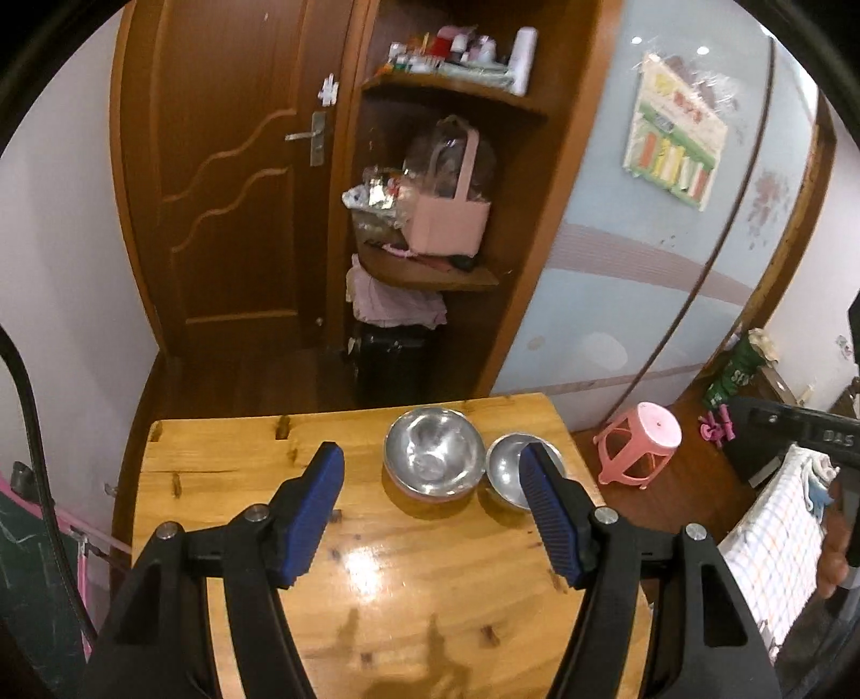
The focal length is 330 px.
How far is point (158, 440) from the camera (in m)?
0.358
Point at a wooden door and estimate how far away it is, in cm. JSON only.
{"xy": [235, 177], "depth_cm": 85.0}
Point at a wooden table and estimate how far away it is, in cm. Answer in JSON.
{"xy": [241, 484], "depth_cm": 35.6}
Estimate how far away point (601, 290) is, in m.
0.766
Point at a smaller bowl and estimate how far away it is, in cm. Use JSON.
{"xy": [510, 470], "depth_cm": 40.5}
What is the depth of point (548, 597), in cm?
31.4
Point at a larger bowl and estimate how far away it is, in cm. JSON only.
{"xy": [433, 457], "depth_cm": 40.3}
